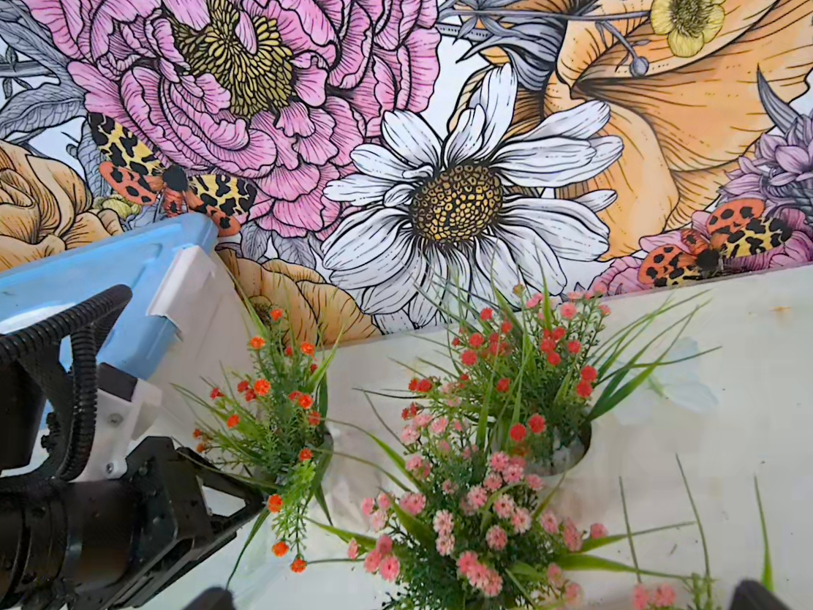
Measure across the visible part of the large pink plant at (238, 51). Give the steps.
Real span: about 31.2 cm
Edge pixels: (63, 51), (435, 51)
Span in pixels = 435 - 63 = 372 px
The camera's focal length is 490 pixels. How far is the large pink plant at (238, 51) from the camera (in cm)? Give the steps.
Depth = focal length * real span / span in pixels = 490 * 31.2 / 372 = 41.1 cm
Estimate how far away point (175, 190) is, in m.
0.499
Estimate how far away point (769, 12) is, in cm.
37.7
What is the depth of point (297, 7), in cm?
38.6
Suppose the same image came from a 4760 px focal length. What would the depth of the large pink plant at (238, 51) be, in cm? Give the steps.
Depth = focal length * real span / span in pixels = 4760 * 31.2 / 372 = 399.2 cm
